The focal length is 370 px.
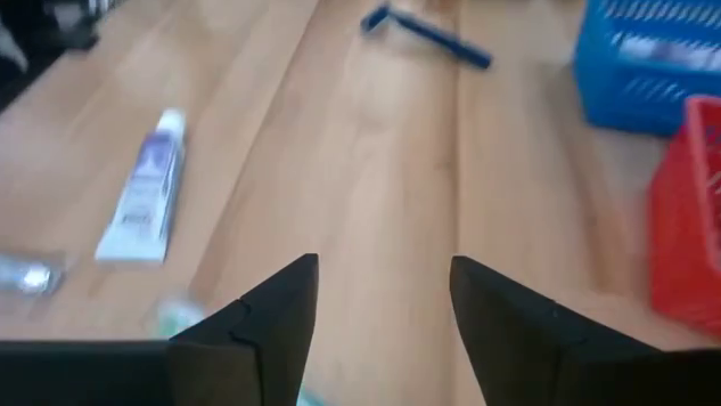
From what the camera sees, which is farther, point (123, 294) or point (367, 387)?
point (123, 294)

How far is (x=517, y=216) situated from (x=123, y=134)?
0.877ft

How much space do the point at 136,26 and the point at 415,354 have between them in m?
0.37

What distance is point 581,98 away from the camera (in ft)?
0.91

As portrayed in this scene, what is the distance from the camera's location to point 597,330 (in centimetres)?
6.4

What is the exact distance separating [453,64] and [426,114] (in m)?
0.07

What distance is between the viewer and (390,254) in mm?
203

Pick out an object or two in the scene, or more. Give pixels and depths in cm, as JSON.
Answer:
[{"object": "tube", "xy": [145, 203], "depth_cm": 21.0}, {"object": "razor", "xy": [428, 31], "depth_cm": 30.8}]

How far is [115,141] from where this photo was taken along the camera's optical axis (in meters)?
0.25

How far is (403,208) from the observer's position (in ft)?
0.73

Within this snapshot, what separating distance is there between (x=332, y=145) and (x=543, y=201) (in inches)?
5.45

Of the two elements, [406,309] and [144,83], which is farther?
[144,83]

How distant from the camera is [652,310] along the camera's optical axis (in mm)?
186

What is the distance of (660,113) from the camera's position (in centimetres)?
23.7

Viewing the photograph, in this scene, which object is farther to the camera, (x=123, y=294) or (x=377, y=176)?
(x=377, y=176)

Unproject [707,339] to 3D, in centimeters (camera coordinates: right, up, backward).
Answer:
(16.7, -6.5, -17.9)

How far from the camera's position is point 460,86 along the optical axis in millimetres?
287

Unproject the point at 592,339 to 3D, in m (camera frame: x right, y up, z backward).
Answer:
(0.038, -0.022, -0.061)
